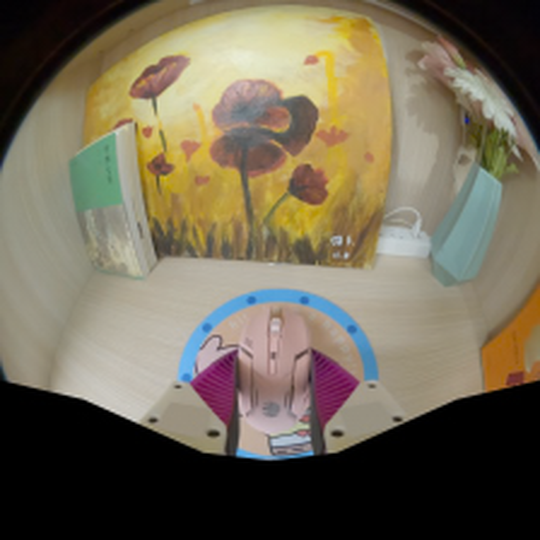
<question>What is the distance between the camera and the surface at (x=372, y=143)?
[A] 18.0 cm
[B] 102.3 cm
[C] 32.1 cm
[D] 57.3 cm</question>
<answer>[A] 18.0 cm</answer>
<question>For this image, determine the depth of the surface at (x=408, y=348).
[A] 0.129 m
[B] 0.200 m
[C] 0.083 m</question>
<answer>[B] 0.200 m</answer>
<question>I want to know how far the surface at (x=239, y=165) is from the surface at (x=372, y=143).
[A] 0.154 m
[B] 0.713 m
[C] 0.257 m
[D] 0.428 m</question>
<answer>[A] 0.154 m</answer>
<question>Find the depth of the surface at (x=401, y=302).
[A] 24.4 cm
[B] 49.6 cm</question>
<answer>[A] 24.4 cm</answer>
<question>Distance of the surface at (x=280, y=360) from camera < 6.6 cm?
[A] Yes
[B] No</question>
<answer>[B] No</answer>
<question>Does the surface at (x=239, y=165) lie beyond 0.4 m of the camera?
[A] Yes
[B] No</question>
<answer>[B] No</answer>
